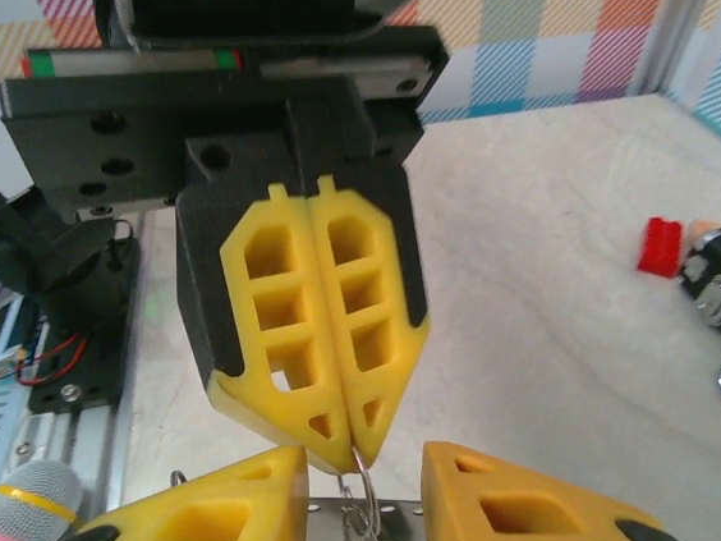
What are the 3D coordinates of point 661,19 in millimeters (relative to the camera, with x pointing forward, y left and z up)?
(716, -425, 353)

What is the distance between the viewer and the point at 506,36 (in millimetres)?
689

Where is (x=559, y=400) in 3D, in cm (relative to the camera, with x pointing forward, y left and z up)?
(38.5, -15.3, -10.1)

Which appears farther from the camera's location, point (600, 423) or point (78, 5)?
point (78, 5)

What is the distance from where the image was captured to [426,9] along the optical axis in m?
0.640

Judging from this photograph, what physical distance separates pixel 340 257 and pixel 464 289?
1.217 ft

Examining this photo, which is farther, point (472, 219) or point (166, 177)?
point (472, 219)

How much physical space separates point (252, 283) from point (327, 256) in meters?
0.017

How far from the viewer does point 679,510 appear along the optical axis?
325 millimetres

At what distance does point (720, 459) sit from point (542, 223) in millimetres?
268

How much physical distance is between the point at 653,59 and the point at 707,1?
0.289 ft

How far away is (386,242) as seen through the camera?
0.111m

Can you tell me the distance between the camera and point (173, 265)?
0.505 metres

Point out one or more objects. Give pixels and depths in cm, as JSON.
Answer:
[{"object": "red block", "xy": [658, 246], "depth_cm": 47.8}]

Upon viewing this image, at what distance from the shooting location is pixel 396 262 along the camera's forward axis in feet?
0.369

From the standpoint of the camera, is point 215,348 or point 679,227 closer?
point 215,348

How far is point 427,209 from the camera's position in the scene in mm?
558

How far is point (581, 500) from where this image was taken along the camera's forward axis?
6.8cm
